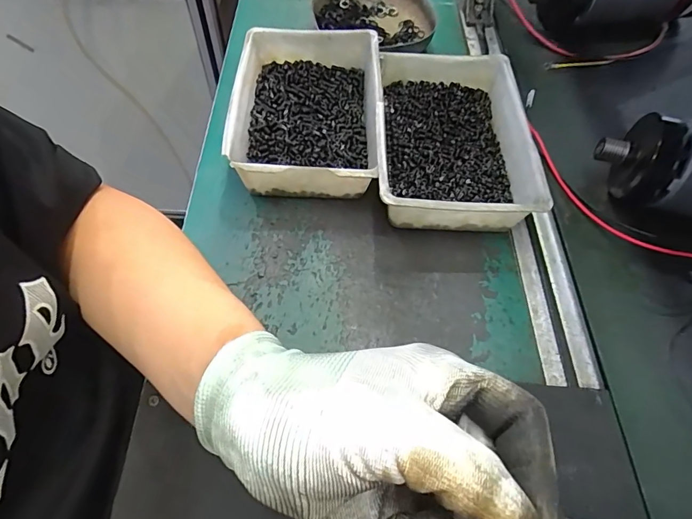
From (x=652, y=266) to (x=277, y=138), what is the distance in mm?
360

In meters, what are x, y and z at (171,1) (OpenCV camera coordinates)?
(-0.273, -0.403, 0.656)

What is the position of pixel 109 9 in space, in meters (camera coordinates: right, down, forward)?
(-0.380, -0.400, 0.672)

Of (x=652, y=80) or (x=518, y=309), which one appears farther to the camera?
(x=652, y=80)

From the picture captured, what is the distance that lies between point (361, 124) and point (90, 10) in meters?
0.549

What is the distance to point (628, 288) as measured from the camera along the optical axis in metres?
0.362

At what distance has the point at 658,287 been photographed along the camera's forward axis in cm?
36.4

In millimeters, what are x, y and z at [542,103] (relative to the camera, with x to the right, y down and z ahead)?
(239, -191, 511)

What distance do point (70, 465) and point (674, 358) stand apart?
0.442 metres

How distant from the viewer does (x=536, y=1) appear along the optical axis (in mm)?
524

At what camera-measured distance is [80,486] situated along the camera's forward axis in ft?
0.873

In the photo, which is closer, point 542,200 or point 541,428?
point 541,428

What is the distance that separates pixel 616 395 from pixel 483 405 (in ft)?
0.688

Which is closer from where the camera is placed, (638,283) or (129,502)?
(129,502)

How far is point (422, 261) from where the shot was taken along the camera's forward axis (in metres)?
0.368

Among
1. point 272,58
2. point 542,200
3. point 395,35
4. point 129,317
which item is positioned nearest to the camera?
point 129,317

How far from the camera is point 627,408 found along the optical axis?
0.305 metres

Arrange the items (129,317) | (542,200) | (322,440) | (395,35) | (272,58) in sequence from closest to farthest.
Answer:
(322,440) < (129,317) < (542,200) < (272,58) < (395,35)

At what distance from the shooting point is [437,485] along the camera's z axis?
0.134 m

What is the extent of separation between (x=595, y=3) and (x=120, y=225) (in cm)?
58.6

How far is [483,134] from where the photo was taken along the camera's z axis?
428 millimetres

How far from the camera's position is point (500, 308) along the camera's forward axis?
34.5 cm

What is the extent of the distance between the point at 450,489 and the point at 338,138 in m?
0.346
